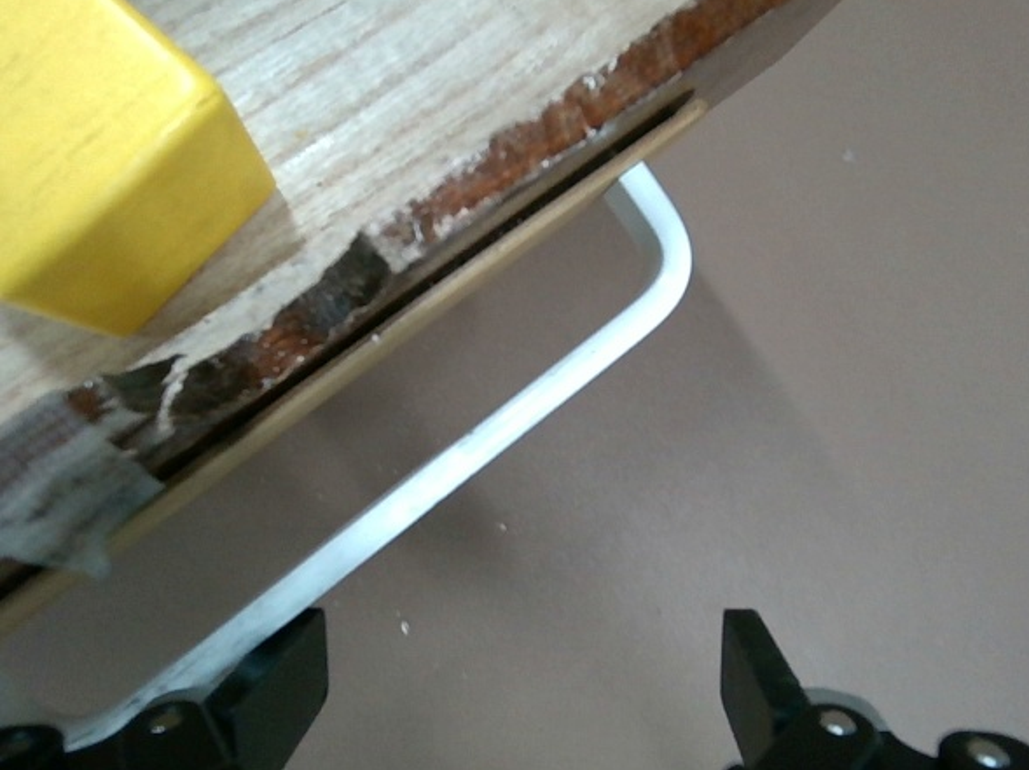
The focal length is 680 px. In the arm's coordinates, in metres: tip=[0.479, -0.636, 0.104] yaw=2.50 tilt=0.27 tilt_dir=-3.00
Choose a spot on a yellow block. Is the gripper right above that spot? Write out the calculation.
Yellow block: at (133, 171)
Spot straight below the gripper: (486, 572)
Gap right in the image ~ -0.069 m
Gap up in the image ~ 0.092 m
Image right, in the arm's axes = (cos(yaw), sin(yaw)) = (cos(2.50), sin(2.50)) = (-0.801, 0.598)
Image up, in the arm's axes = (-sin(yaw), cos(yaw)) = (-0.598, -0.801)
Move = gap right * image right + gap up * image up = -0.069 * (-0.801, 0.598) + 0.092 * (-0.598, -0.801) = (0.000, -0.115) m
New position = tip + move = (0.479, -0.636) + (0.000, -0.115) = (0.479, -0.751) m
Distance to move = sqrt(0.000**2 + (-0.115)**2) = 0.115 m
Lined up (within 0.02 m)? 0.115 >= 0.02, so no
